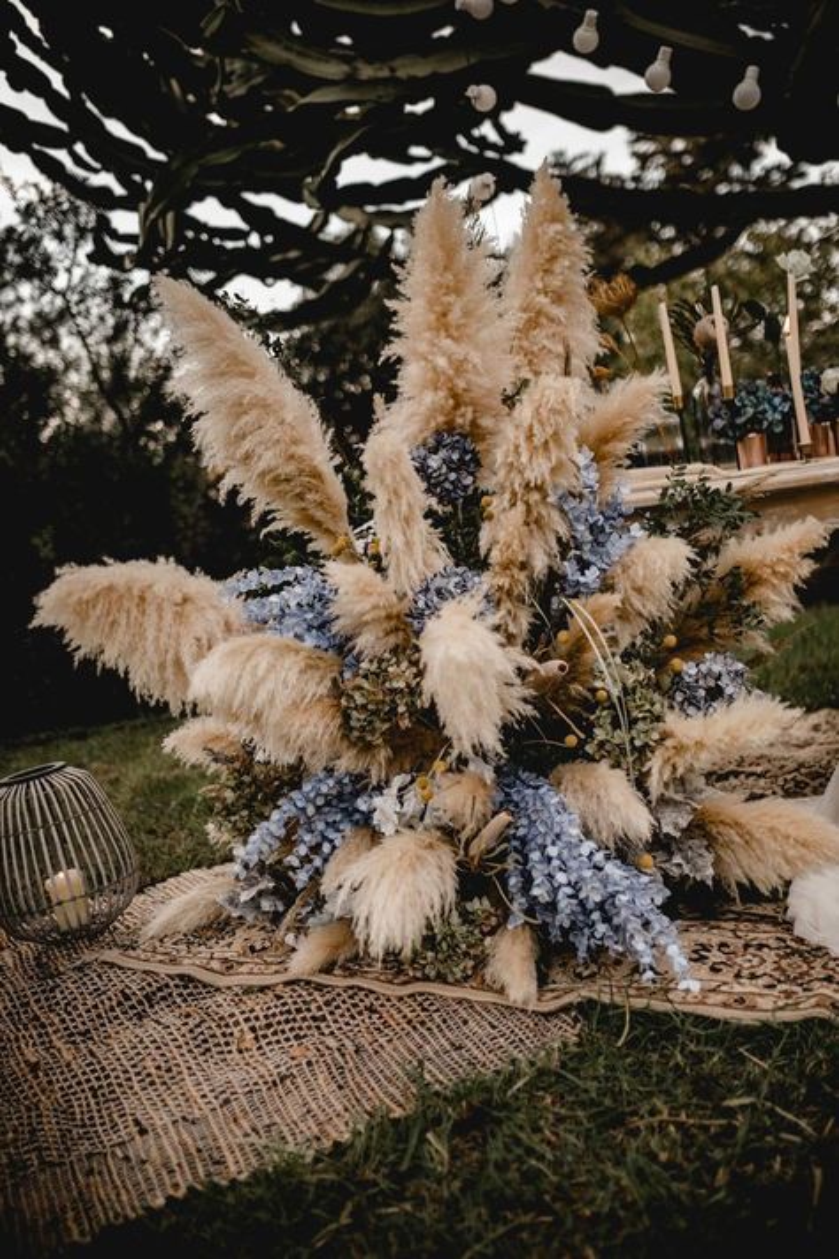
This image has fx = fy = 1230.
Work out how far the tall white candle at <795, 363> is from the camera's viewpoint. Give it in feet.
7.0
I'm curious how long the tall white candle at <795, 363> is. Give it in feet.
1.0
